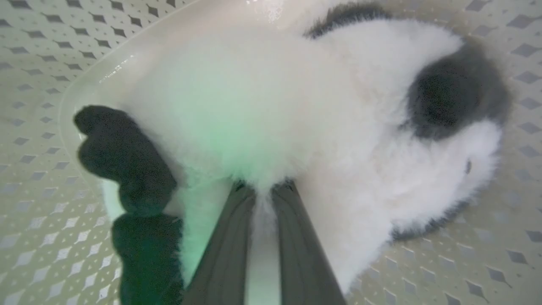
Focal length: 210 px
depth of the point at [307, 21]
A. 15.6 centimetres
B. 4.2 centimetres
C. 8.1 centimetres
A.
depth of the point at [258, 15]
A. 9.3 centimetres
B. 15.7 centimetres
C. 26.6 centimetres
B.
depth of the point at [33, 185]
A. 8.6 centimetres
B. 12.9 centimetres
B.
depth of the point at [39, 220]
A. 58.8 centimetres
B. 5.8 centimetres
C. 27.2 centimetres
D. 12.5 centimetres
D.
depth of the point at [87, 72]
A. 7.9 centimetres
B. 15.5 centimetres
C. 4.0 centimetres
B.
